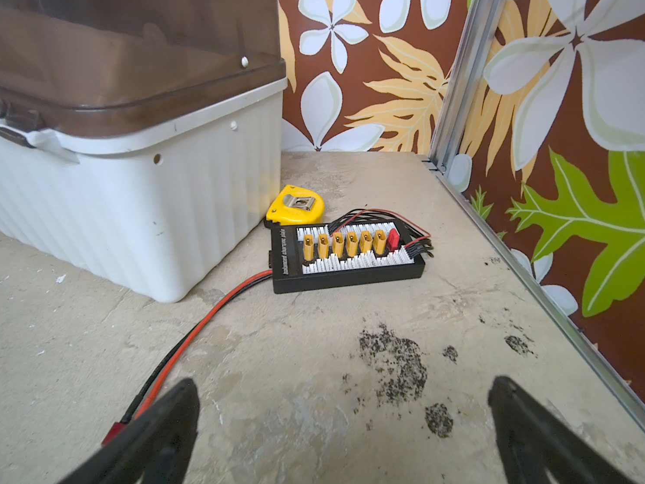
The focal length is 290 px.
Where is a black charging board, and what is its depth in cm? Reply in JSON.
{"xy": [290, 280], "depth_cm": 24.6}
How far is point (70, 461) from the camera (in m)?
0.157
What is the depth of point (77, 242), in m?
0.209
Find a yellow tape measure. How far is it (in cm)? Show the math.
Position in the image: (298, 204)
Edges: (274, 201), (323, 213)
Size in the image = √((323 − 274)² + (213 − 201)²) = 50 px
Physical size ≈ 5.3 cm
Depth = focal length × physical size ÷ size in the image = 290 × 5.3 ÷ 50 = 30.7 cm
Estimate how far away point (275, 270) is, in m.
0.248
